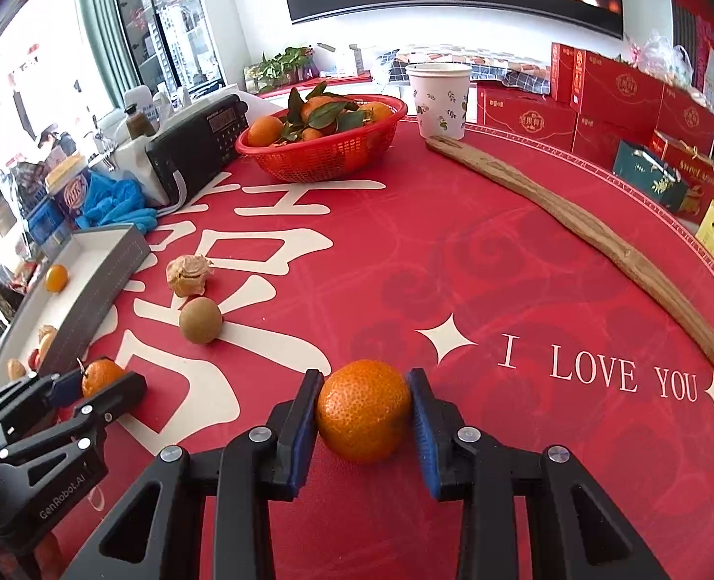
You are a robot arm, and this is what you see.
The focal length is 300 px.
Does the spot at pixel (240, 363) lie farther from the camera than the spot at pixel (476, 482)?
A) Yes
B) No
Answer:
A)
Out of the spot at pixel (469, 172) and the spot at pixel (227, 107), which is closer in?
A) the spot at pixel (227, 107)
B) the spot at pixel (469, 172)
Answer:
B)
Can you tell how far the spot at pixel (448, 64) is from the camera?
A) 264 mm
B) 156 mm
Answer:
A)
